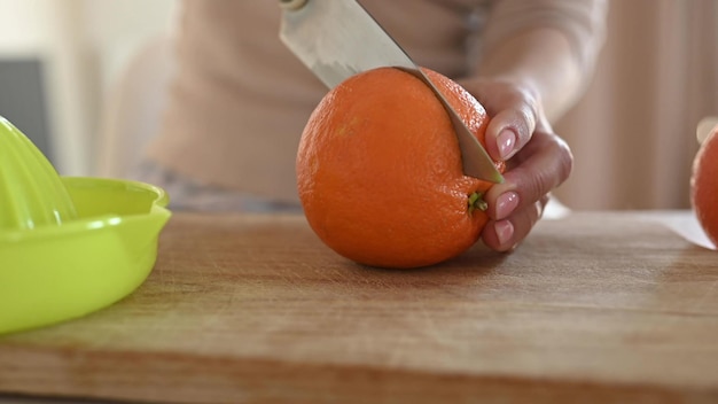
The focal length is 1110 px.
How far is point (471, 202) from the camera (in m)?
0.474
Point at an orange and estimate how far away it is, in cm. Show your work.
Location: (390, 171)
Edges: (365, 72), (415, 265)
Size in the image = √((415 − 365)² + (265 − 72)²) = 199 px
Physical size ≈ 8.3 cm
Depth = focal length × physical size / size in the image = 1110 × 8.3 / 199 = 46.3 cm
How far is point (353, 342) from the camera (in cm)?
40.4
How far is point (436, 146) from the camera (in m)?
0.455
